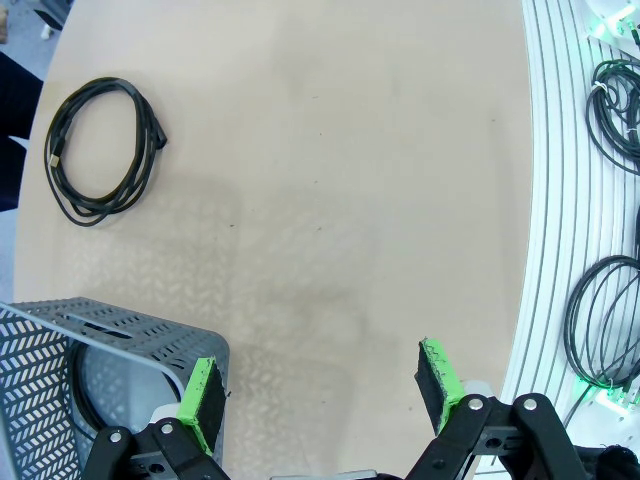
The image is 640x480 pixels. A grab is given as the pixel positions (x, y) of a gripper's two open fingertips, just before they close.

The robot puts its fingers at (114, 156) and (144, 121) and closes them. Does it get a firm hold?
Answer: No

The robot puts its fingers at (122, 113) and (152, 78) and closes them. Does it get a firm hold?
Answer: Yes

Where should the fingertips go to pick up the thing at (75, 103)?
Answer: [[74, 217], [85, 184]]

